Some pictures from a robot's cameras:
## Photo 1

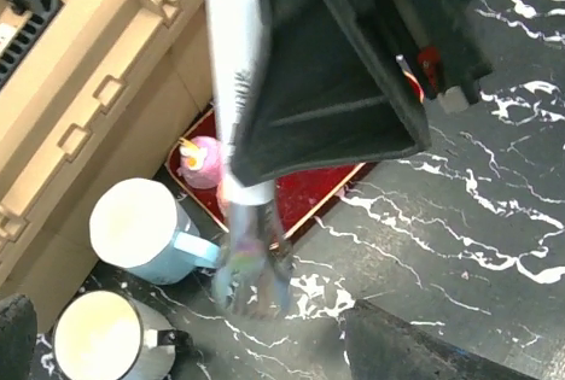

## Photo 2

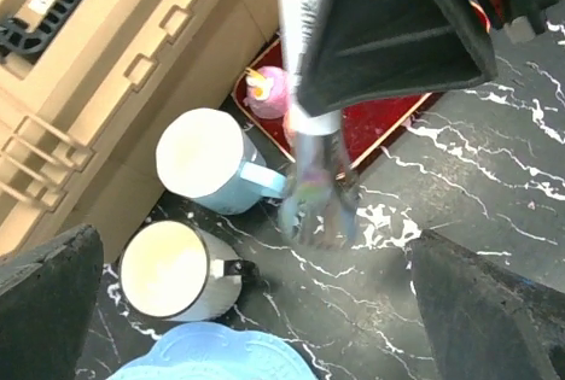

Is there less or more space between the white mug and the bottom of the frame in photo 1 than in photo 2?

less

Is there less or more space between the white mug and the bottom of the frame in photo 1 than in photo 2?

less

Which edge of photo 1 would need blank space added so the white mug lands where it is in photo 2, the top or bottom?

bottom

